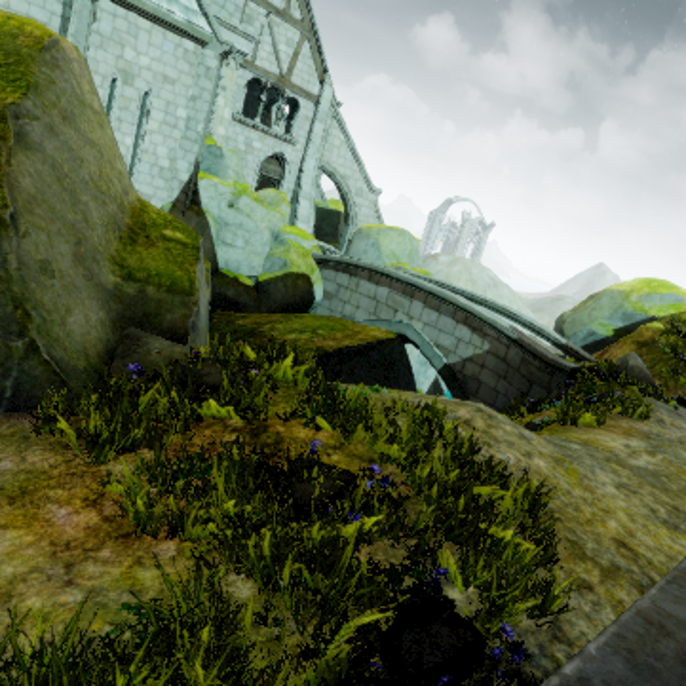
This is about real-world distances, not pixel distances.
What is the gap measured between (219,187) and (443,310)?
30.9 ft

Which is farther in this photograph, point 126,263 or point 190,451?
point 126,263

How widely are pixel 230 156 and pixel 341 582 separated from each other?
21.7m

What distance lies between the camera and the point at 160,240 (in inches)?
350

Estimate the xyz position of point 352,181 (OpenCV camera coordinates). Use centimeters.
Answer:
(76, -815, 3247)

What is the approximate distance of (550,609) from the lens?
3965 millimetres

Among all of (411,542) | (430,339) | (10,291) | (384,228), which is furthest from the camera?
(384,228)

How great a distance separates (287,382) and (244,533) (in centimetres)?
323

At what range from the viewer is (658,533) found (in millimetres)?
6180

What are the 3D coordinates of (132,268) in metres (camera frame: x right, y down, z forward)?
(-2.46, -0.85, 7.98)

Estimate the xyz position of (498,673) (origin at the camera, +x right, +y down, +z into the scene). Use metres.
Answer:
(0.96, 2.03, 3.46)

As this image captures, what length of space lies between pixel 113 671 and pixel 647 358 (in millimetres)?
18916

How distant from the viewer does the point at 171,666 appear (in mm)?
2834

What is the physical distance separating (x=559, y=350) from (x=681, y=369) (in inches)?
153

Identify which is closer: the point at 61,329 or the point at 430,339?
the point at 61,329

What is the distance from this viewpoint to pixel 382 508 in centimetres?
440

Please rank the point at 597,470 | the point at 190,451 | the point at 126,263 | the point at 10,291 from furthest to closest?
the point at 126,263 → the point at 597,470 → the point at 10,291 → the point at 190,451

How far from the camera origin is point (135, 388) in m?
5.89

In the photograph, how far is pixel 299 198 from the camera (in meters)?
30.1

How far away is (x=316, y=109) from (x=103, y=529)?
28.1 meters

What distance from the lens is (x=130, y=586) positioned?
361 cm

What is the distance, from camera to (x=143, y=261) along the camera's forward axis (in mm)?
8286
